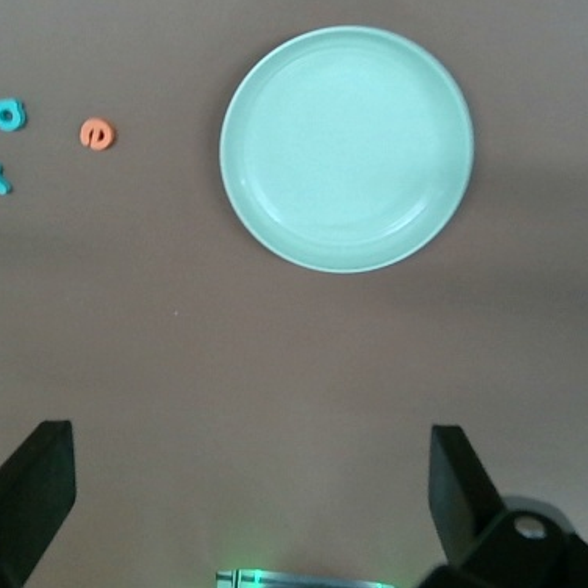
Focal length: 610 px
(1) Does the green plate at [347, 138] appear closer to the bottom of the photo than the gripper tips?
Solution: no
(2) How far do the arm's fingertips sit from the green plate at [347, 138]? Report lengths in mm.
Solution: 358mm
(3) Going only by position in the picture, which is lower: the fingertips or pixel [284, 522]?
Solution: pixel [284, 522]
